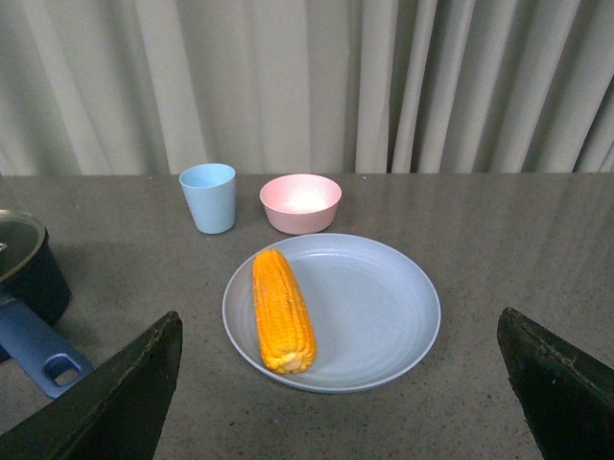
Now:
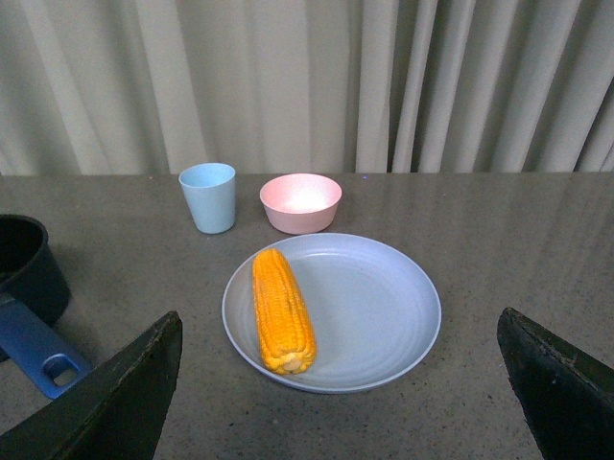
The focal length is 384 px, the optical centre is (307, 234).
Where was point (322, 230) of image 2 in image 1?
[322, 230]
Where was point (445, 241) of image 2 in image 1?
[445, 242]
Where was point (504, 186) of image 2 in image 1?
[503, 186]
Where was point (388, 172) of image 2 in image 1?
[387, 173]
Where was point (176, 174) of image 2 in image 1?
[176, 175]
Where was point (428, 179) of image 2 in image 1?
[427, 180]
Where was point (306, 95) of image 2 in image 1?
[306, 95]
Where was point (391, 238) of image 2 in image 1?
[391, 238]
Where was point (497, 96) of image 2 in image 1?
[496, 96]
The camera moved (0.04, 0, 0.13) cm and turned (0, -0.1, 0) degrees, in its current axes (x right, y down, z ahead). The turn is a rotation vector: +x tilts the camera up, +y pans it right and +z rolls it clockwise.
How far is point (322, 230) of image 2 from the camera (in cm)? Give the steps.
In image 1: (322, 230)
Lens distortion: small
With the camera's turn undone = (322, 230) rotated by (0, 0.1, 0) degrees = (323, 230)
Shift in x = 323 - 322 = 1 px, too small to triangulate
Depth ≈ 55.4 cm
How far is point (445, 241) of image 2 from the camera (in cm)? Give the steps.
In image 1: (445, 242)
Lens distortion: small
With the camera's turn undone = (445, 242) rotated by (0, 0.1, 0) degrees = (446, 242)
Shift in x = 446 - 445 = 1 px, too small to triangulate
Depth ≈ 53.0 cm
